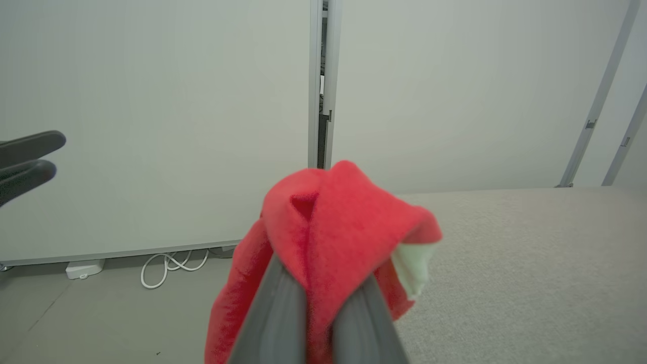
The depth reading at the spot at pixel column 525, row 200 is 0.527 meters.
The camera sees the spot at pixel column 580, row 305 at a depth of 0.272 meters.
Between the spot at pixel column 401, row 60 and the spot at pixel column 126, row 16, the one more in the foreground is the spot at pixel column 126, row 16.
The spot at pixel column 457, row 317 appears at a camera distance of 0.266 meters.
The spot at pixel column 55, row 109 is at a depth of 0.573 meters.
